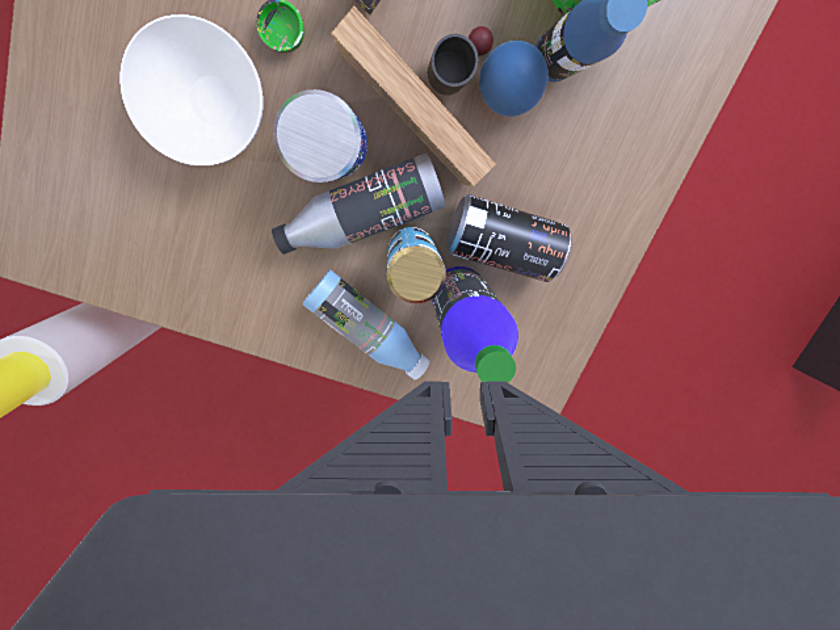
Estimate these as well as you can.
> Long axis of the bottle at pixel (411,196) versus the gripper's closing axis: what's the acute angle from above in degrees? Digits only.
20
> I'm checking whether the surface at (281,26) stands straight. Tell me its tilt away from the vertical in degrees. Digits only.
90
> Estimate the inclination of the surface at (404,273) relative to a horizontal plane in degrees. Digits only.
0
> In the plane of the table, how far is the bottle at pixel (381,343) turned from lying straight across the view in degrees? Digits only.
42
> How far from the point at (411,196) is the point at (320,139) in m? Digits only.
0.11
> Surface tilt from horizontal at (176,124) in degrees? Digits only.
45
